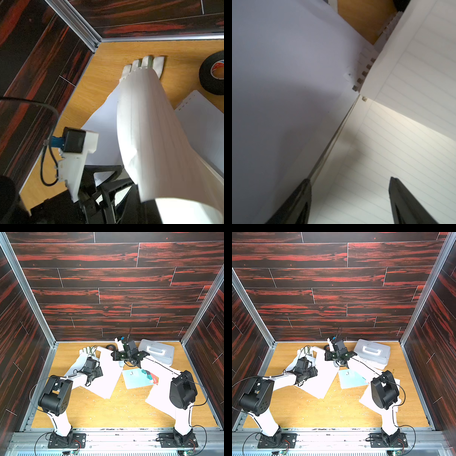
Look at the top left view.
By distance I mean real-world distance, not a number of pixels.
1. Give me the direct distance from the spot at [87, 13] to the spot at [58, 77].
Approximately 24.4 centimeters
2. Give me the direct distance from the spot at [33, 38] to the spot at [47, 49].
Approximately 4.7 centimeters
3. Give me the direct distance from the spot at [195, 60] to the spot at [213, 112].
Approximately 13.1 centimeters
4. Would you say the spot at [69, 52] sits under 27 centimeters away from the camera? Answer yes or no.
No
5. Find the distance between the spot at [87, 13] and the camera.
Approximately 51.8 centimeters
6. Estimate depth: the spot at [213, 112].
Approximately 23.8 centimeters
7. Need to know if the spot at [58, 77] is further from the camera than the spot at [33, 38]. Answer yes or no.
Yes
